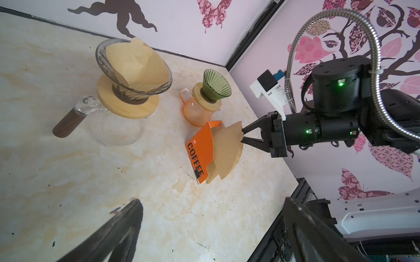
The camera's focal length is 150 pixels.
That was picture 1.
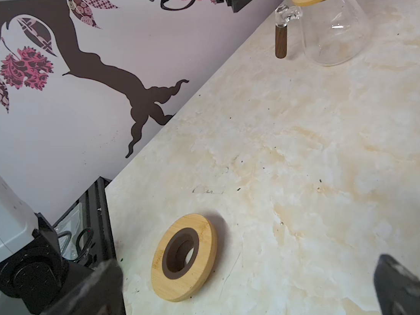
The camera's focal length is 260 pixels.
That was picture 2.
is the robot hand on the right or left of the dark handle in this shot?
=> left
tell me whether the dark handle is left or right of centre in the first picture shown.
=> left
